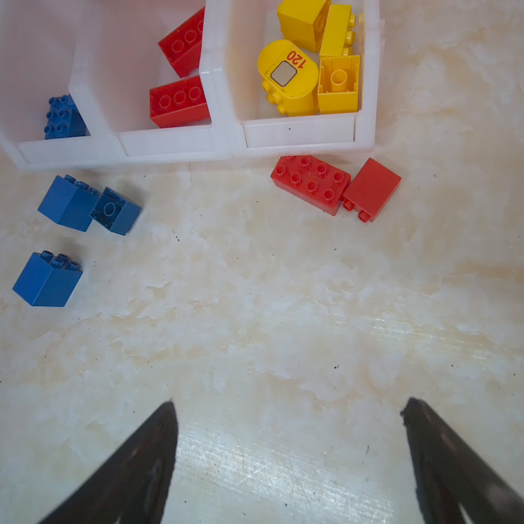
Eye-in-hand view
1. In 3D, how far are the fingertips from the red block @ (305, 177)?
about 197 mm
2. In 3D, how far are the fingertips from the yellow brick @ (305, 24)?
about 297 mm
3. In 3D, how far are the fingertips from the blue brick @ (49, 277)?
about 290 mm
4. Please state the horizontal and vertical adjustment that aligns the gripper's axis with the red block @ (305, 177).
right: 14 mm and up: 30 mm
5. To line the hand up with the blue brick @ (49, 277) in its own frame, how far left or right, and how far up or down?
left: 226 mm and down: 53 mm
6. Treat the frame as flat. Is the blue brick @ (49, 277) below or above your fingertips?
above
